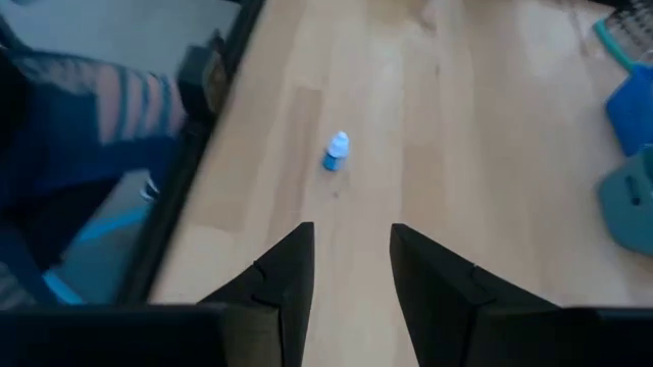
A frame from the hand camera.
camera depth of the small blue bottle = 0.30 meters
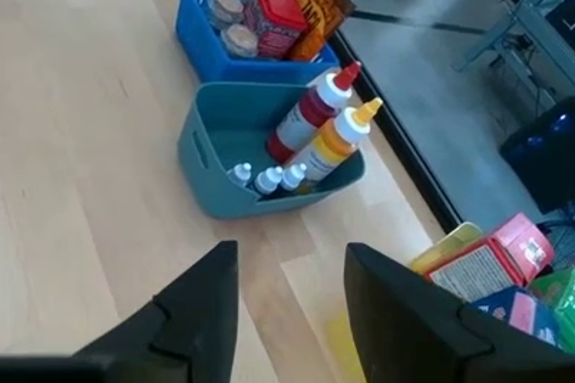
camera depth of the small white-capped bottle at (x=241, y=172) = 0.36 meters
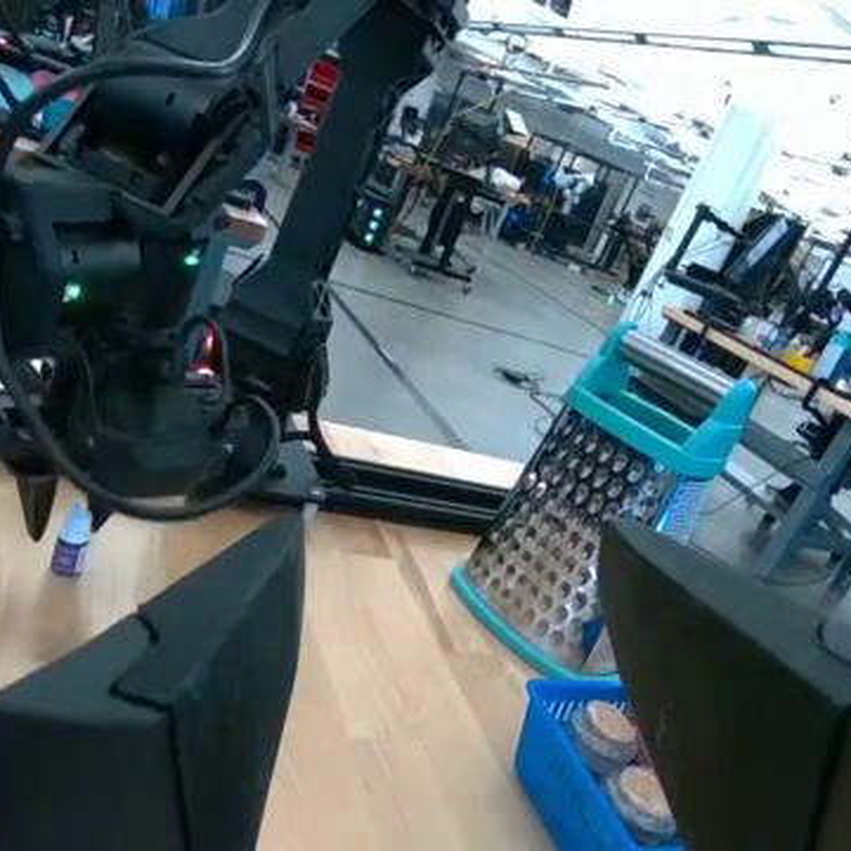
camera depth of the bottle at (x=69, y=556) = 0.46 meters
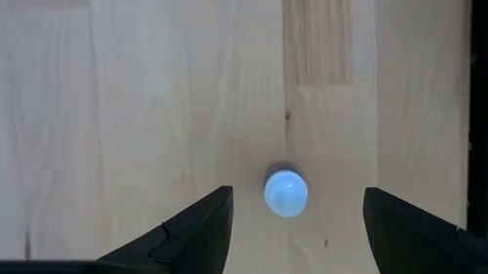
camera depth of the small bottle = 0.12 meters
